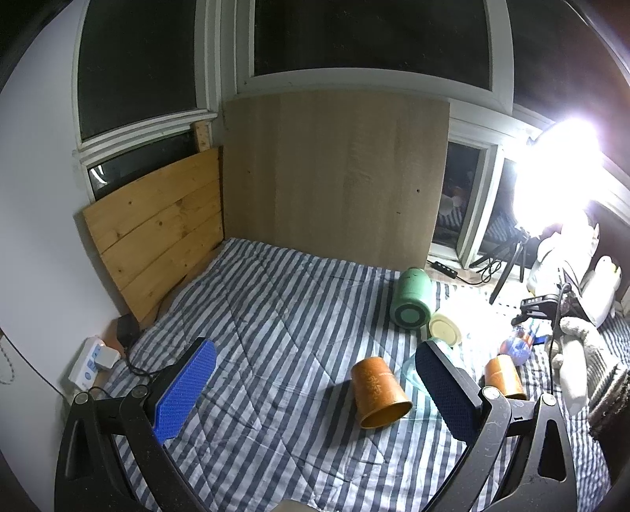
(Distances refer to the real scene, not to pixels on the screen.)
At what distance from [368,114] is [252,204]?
412 mm

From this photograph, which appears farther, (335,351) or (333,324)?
(333,324)

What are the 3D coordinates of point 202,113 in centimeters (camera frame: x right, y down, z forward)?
(-35.1, -47.7, 57.9)

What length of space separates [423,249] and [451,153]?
0.285m

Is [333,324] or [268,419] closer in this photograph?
[268,419]

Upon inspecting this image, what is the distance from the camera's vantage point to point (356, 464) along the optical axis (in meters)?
0.259

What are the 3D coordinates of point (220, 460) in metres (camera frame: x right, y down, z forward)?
(-0.143, 0.289, 0.253)

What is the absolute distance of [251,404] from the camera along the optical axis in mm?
339

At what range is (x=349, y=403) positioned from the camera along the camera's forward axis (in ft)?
1.122

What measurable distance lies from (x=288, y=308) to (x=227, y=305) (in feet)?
0.461

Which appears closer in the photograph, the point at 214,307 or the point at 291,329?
the point at 291,329

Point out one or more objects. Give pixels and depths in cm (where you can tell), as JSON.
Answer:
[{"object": "striped quilt", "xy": [276, 335], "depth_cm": 45.7}, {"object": "orange paper cup", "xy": [378, 390], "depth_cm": 29.7}, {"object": "bright lamp", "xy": [559, 173]}]

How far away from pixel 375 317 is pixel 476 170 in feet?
1.608

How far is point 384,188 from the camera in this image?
21.22 inches

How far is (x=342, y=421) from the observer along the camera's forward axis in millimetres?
318

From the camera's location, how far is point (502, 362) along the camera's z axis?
0.308 metres

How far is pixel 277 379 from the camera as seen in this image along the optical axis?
380 mm

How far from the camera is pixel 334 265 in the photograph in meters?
0.632
